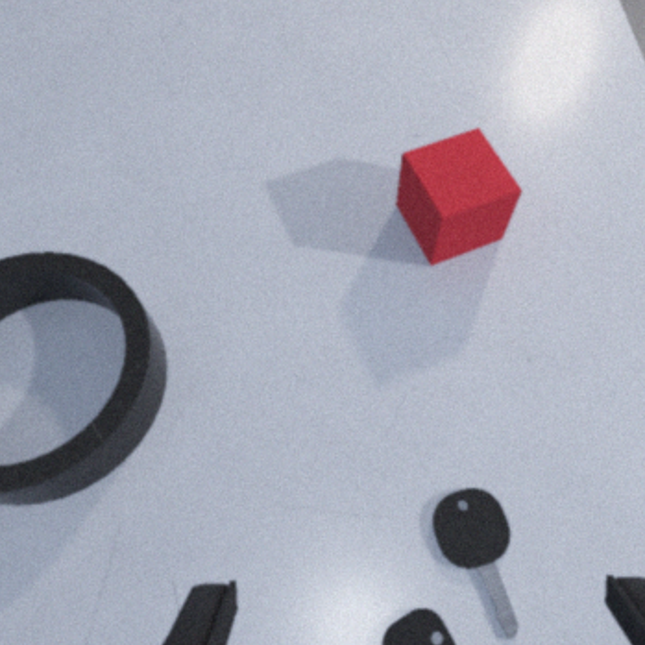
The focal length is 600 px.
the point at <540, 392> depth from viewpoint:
23.9 cm.
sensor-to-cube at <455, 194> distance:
23.8 cm.
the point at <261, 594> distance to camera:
21.2 cm.
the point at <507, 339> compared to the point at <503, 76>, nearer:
The point at <507, 339>.
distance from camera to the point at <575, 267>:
26.4 cm.
